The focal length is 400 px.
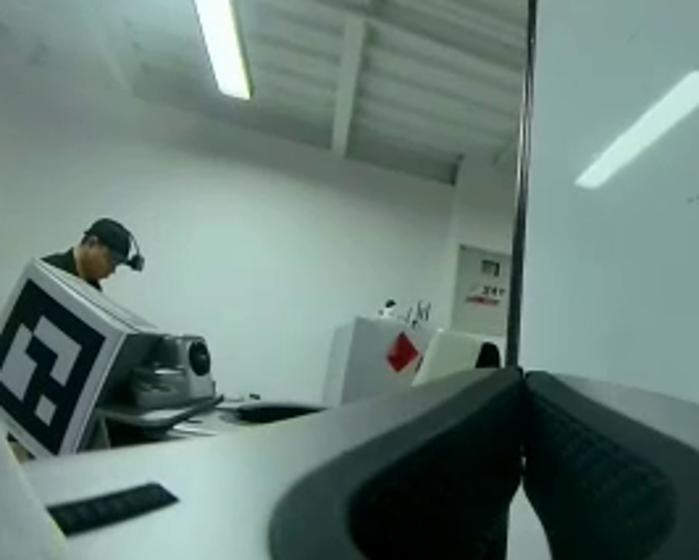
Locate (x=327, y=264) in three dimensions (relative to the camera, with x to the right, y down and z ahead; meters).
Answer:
(-0.140, -0.097, 2.658)

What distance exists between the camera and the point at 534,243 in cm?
27.1

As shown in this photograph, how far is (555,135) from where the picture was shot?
0.253m

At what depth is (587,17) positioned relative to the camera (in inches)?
8.44

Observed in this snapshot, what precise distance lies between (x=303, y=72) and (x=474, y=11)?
1160 mm

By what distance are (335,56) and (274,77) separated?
0.514m

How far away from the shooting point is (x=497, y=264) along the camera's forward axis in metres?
2.468

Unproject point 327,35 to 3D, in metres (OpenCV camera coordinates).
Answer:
(-0.208, -1.273, 1.981)

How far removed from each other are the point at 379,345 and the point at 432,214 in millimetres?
1140

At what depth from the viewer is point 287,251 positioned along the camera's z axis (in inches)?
105.48

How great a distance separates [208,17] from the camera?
1.593 metres

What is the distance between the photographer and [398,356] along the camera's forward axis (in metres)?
1.981

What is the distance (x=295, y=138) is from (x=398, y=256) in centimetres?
110.7

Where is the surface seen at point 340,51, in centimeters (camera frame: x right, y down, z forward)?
(-13.1, -123.7, 207.0)

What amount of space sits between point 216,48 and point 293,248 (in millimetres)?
1266

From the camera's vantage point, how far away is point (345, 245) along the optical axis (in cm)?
268.2

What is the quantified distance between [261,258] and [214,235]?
13.49 inches

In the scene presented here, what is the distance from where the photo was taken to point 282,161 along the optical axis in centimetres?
280.5
